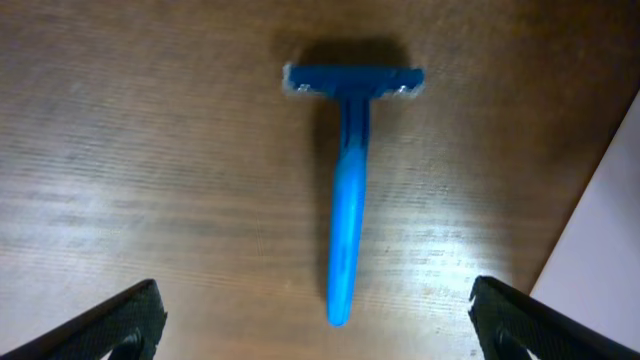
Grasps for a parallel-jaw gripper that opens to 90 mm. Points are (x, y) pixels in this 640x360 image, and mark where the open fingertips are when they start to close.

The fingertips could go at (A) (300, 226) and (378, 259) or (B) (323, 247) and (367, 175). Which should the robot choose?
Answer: A

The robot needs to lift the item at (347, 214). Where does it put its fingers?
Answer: [[297, 218], [390, 208]]

